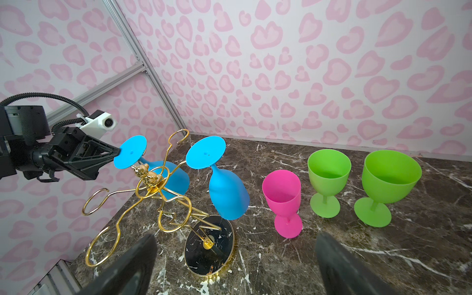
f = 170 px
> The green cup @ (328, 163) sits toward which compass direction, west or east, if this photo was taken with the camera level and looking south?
West
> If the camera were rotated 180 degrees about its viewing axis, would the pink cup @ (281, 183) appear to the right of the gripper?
No
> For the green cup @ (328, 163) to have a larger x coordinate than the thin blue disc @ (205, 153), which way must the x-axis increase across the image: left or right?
Right
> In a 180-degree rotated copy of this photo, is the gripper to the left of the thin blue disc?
Yes
